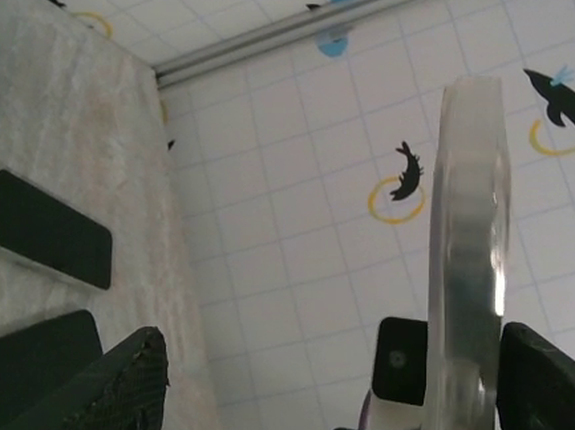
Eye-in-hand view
(1) Which side of the image centre has room free of the light-rimmed phone @ [44, 228], left or right?
Solution: Right.
(2) Counting everything to the gripper's left as seen by the camera, is the light-rimmed phone @ [44, 228] one of the things counted?
Solution: Yes.
